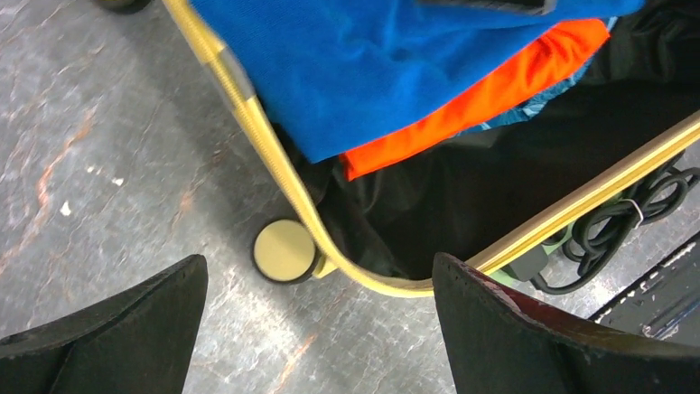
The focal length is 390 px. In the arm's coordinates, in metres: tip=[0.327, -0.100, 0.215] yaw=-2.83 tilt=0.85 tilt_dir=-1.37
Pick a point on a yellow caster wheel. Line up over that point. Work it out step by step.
Yellow caster wheel: pixel (284, 250)
Going straight down, the gripper lands at: (293, 228)
Offset right in the image ≈ -0.007 m
Offset up in the image ≈ -0.017 m
Image right, in the arm's axes = (cos(yaw), sin(yaw)) = (cos(-2.83), sin(-2.83)) = (-0.952, -0.307)
Image up, in the arm's axes = (-sin(yaw), cos(yaw)) = (0.307, -0.952)
Move = offset right × image right + offset up × image up = -0.007 × (-0.952, -0.307) + (-0.017) × (0.307, -0.952) = (0.001, 0.018) m
New position = tip + move = (0.327, -0.100) + (0.001, 0.018) = (0.328, -0.082) m
Length of the move = √(0.001² + 0.018²) = 0.018 m
Already lined up (within 0.02 m)? 0.018 < 0.02, so yes
